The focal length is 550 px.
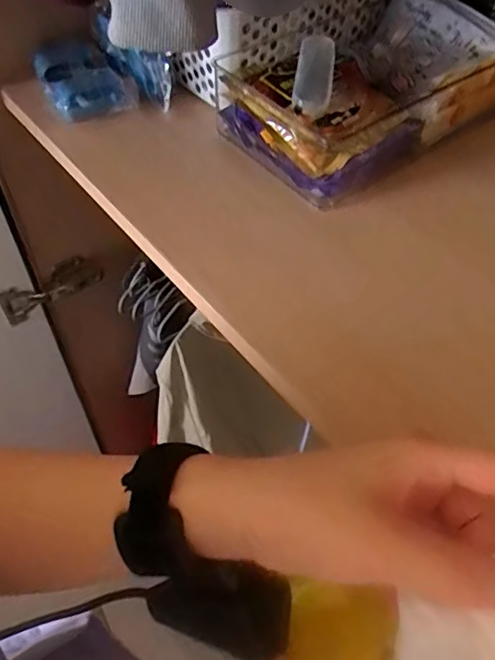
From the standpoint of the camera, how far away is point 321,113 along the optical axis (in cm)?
39.4

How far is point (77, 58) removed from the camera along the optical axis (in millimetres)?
473

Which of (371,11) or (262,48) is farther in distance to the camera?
(371,11)

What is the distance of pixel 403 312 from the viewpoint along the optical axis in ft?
1.446

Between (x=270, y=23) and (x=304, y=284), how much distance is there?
211 millimetres

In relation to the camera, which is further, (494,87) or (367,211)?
(494,87)

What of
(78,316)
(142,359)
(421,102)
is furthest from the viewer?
(142,359)

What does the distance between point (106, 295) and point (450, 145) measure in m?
0.463

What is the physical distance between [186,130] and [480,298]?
281mm

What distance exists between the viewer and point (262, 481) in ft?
0.717

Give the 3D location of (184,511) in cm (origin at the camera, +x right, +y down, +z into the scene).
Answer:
(-2.6, 7.4, 23.1)

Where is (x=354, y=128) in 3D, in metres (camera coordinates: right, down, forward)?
(0.079, -0.149, 0.397)

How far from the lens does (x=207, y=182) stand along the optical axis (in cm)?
45.4

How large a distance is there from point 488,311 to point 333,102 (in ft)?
0.684

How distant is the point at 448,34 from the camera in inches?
18.35

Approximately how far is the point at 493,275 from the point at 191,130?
27.7cm

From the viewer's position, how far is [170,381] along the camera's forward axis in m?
0.709

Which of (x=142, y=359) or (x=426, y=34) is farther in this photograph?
(x=142, y=359)

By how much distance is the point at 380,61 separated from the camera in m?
0.478

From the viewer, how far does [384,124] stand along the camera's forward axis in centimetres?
39.3

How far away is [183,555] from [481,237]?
1.092 ft

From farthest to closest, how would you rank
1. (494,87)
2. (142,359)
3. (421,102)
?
(142,359), (494,87), (421,102)

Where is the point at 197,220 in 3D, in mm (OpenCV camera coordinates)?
(-41, -91, 452)
